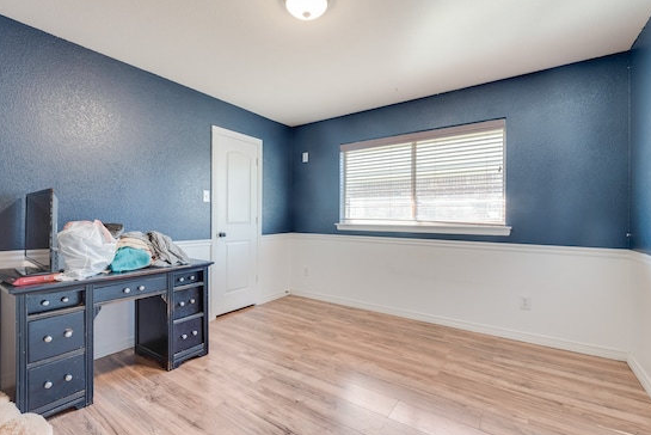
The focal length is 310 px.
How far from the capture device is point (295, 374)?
224cm

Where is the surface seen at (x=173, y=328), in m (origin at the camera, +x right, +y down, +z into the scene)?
(-1.16, 0.84, 2.31)

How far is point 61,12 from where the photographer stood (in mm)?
1918

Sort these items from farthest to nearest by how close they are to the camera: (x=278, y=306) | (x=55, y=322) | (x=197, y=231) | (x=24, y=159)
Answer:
1. (x=278, y=306)
2. (x=197, y=231)
3. (x=24, y=159)
4. (x=55, y=322)

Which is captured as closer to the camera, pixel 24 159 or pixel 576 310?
pixel 24 159

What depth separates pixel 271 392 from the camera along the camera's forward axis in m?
2.01

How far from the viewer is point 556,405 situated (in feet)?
6.42

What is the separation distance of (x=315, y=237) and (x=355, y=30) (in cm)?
264

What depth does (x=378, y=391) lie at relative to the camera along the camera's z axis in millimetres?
2071

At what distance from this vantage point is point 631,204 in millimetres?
2506

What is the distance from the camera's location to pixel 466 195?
10.5ft

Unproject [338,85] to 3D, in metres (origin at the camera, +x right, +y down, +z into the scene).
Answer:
(0.12, -1.32, 3.10)

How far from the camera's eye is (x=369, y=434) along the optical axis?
167cm

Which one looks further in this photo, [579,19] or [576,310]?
[576,310]

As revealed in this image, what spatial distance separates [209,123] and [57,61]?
1.33 metres

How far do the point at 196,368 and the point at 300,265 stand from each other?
2230 millimetres

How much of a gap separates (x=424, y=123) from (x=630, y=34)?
5.23 feet

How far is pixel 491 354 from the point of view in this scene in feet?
8.71

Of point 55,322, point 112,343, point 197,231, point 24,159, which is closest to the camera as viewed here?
point 55,322

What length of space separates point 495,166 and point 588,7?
136 centimetres

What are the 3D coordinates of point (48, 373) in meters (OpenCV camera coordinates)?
(-1.58, 0.89, 1.70)

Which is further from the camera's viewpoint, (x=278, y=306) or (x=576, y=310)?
(x=278, y=306)

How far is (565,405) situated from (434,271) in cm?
154
